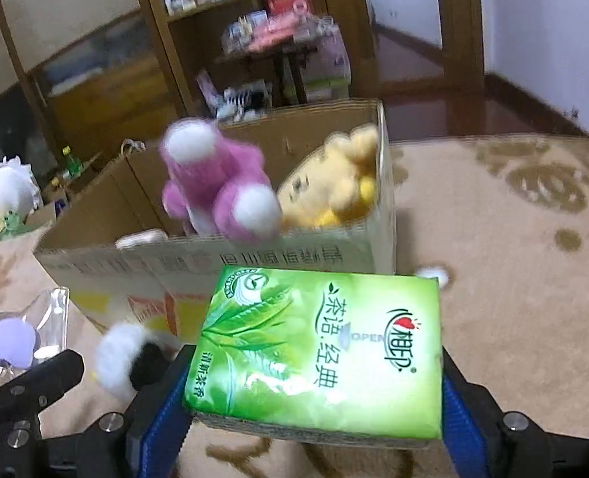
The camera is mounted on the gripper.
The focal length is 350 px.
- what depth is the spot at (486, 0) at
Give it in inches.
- 55.9in
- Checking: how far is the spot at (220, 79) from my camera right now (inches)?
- 55.9in
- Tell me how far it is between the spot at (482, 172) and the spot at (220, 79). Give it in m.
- 1.366m
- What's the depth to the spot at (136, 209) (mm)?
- 326mm
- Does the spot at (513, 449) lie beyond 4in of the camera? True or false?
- false
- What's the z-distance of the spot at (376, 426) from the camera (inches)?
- 3.1in
